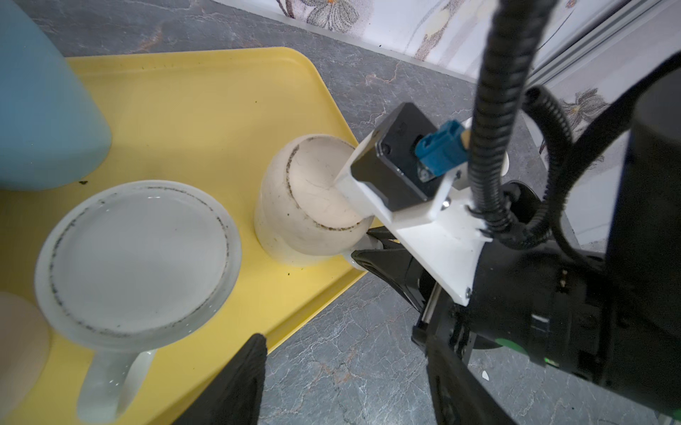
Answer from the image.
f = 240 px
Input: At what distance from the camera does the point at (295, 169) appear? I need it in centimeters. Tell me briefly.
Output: The depth is 15 cm.
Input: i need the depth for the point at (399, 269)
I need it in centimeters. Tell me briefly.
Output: The point at (399, 269) sits about 16 cm away.
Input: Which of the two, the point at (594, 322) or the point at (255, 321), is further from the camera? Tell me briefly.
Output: Farther: the point at (255, 321)
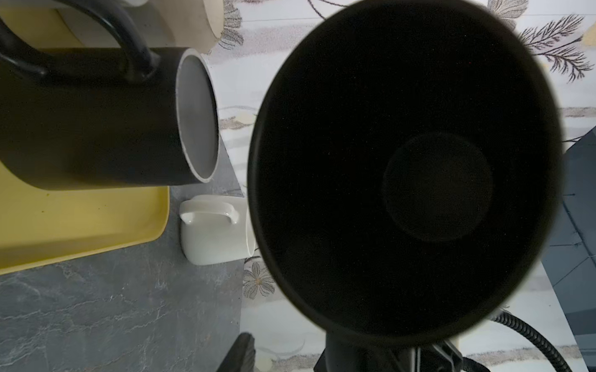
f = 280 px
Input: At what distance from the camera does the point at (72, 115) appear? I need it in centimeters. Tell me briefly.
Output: The depth is 15 cm.
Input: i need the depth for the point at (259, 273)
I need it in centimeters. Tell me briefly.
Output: The point at (259, 273) sits about 88 cm away.
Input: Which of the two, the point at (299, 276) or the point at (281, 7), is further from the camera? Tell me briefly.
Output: Farther: the point at (281, 7)
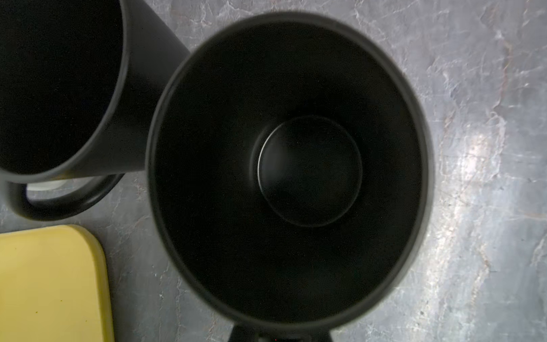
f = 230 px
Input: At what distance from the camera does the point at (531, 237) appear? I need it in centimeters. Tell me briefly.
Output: The depth is 13 cm.
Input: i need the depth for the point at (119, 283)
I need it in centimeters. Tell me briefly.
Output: The point at (119, 283) sits about 20 cm away.
